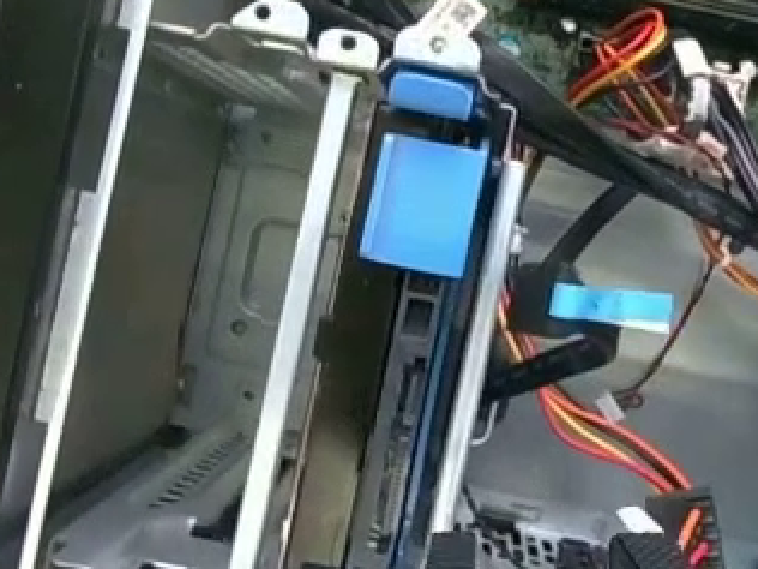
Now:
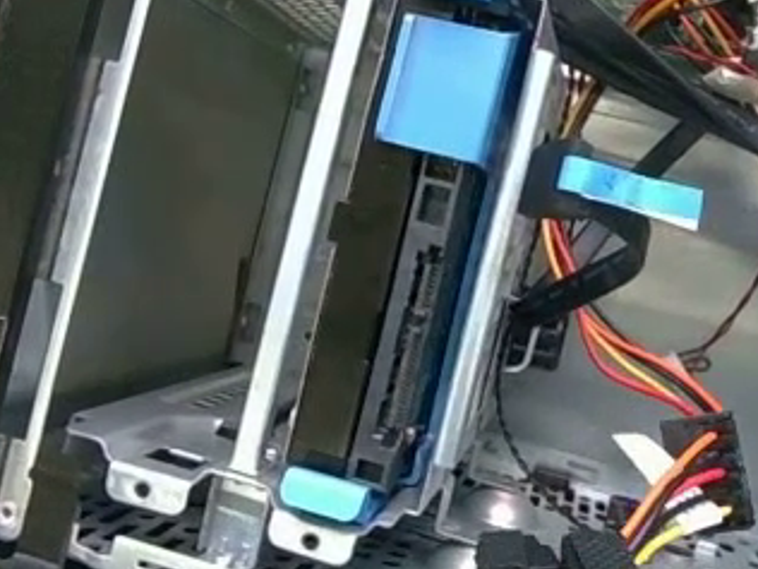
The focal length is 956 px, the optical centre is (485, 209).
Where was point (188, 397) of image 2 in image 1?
[151, 491]
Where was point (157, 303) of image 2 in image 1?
[108, 393]
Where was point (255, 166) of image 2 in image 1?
[189, 232]
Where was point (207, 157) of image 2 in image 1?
[148, 236]
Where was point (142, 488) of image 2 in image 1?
out of view
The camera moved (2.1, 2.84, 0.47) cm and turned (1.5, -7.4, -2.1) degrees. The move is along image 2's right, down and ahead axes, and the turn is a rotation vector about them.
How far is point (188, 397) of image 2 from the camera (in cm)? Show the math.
In image 1: (151, 491)
Lens distortion: small
Without the rotation = (151, 491) rotated by (-1.5, 7.4, 2.1) degrees = (272, 498)
Parallax in y = 498 - 397 = 101 px
Pixels from centre = 498 - 209 = 289 px
Depth = (focal length * move down - pixels from centre * move ahead) / parallax = (956 * 2.84 - 289 * 0.47) / 101 = (2715.04 - 135.83) / 101 = 2579.21 / 101 = 25.5 cm
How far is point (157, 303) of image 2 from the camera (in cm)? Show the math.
In image 1: (108, 393)
Lens distortion: small
Without the rotation = (108, 393) rotated by (-1.5, 7.4, 2.1) degrees = (236, 400)
Parallax in y = 400 - 303 = 97 px
Pixels from centre = 400 - 209 = 191 px
Depth = (focal length * move down - pixels from centre * move ahead) / parallax = (956 * 2.84 - 191 * 0.47) / 97 = (2715.04 - 89.77) / 97 = 2625.27 / 97 = 27.1 cm
